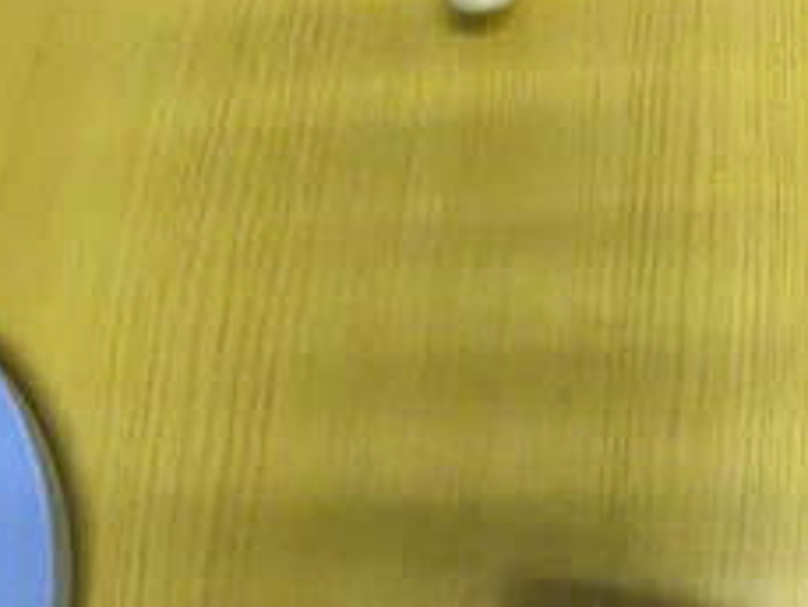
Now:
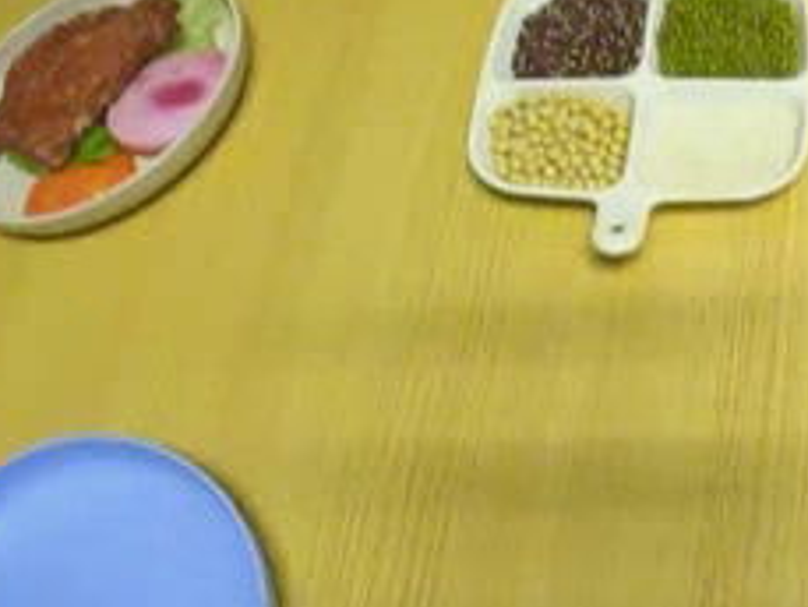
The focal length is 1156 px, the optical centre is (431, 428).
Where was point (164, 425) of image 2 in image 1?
out of view
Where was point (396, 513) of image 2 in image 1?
[210, 352]
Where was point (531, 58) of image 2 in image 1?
out of view
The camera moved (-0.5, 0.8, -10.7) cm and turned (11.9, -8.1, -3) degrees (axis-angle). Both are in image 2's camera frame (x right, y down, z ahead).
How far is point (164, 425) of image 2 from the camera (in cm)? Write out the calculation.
Same point in image 1: out of view, so can't triangulate
Estimated depth ≈ 52.9 cm
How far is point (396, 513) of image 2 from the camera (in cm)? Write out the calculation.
Same point in image 1: (210, 352)
Lens distortion: too large to triangulate
Estimated depth ≈ 46.8 cm
